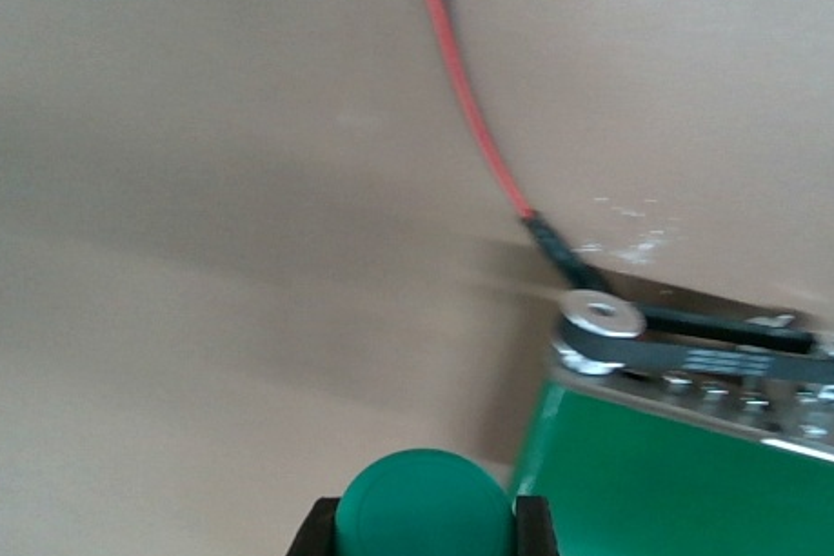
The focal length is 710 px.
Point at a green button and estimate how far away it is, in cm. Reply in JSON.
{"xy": [424, 518], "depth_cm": 14.1}
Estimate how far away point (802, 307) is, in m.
0.299
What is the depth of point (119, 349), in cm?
34.4
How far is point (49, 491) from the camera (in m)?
0.391
